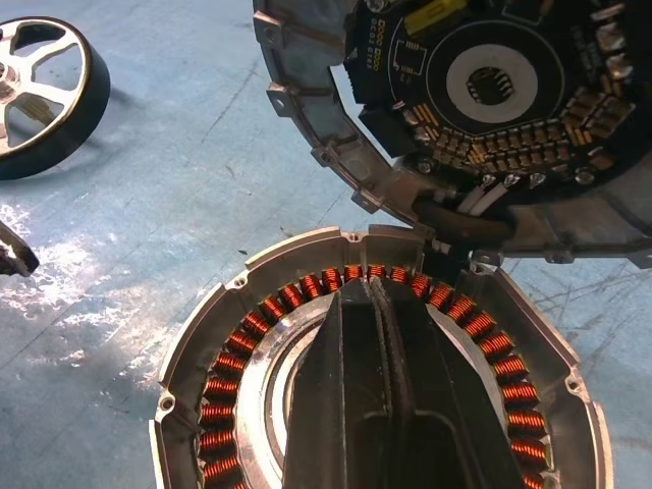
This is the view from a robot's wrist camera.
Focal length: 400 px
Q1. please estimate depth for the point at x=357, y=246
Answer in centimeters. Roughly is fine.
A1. 12 cm

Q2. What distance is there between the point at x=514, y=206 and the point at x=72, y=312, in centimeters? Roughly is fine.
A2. 15 cm

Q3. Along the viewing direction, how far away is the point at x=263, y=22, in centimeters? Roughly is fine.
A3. 8 cm

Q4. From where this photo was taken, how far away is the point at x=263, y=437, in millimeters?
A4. 92 mm

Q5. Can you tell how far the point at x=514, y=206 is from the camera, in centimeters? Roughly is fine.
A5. 9 cm

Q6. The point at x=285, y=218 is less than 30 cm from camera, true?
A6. yes

